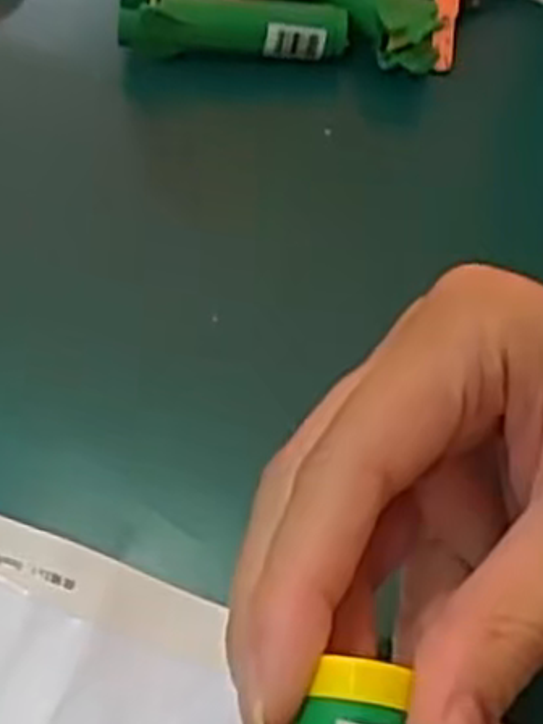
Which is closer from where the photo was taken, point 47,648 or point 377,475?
point 377,475

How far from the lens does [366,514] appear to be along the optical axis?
19.0 cm

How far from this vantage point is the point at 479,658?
0.186m

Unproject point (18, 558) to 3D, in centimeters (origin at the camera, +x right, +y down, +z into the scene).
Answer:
(-5.7, 4.4, 25.8)

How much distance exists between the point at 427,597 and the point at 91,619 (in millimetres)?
78

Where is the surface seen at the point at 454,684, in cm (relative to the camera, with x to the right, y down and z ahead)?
(2.9, 5.0, 18.2)

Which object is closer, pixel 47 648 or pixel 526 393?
pixel 526 393

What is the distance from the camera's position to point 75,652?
0.250 m

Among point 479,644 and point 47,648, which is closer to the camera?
point 479,644

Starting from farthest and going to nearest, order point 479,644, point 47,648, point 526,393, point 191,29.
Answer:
point 191,29
point 47,648
point 526,393
point 479,644

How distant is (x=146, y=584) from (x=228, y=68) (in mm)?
212

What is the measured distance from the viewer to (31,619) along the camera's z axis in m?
0.250

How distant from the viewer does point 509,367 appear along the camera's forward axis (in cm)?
20.8

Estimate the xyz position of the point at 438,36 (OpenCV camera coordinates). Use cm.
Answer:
(5.7, -11.1, 40.5)

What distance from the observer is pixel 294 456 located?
208mm

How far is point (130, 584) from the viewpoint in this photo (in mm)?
262

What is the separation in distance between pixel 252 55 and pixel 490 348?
0.230 meters

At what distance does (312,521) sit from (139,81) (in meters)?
0.257

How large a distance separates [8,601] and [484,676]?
113mm

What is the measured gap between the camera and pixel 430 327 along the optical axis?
209 millimetres

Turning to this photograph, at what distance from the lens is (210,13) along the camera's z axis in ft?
1.298

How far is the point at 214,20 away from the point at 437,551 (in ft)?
0.765

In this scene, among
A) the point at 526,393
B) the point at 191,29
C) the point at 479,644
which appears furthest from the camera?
the point at 191,29
